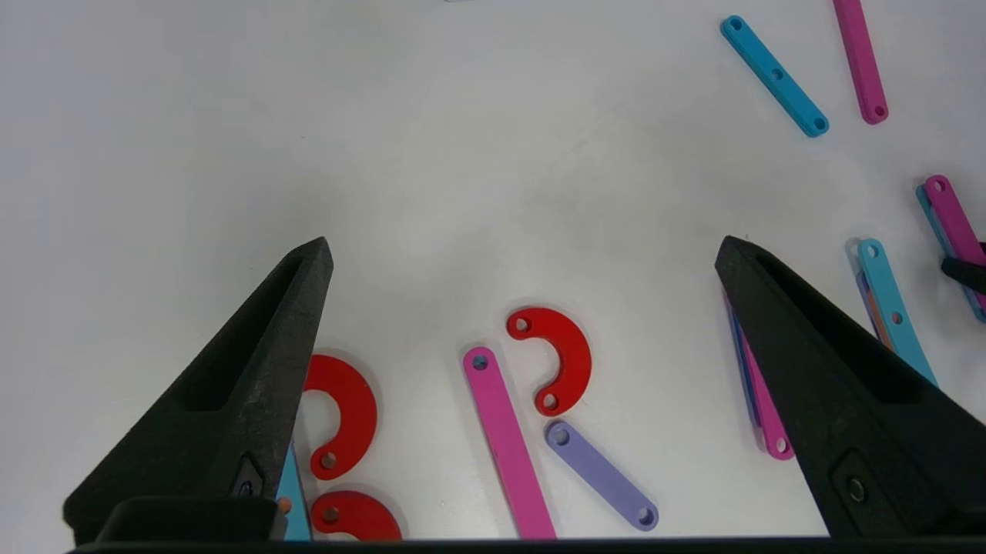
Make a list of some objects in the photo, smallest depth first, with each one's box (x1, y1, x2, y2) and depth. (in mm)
blue plastic strip: [275, 444, 312, 541]; 263 mm
red curved plastic piece: [310, 491, 402, 542]; 275 mm
red curved plastic piece: [303, 355, 377, 480]; 285 mm
magenta plastic strip: [463, 347, 556, 539]; 287 mm
purple plastic strip: [545, 421, 659, 531]; 303 mm
red curved plastic piece: [507, 307, 592, 416]; 307 mm
magenta plastic strip: [743, 335, 795, 460]; 325 mm
blue plastic strip: [857, 239, 937, 386]; 365 mm
blue plastic strip: [720, 15, 829, 138]; 381 mm
magenta plastic strip: [924, 175, 986, 311]; 385 mm
magenta plastic strip: [833, 0, 889, 125]; 403 mm

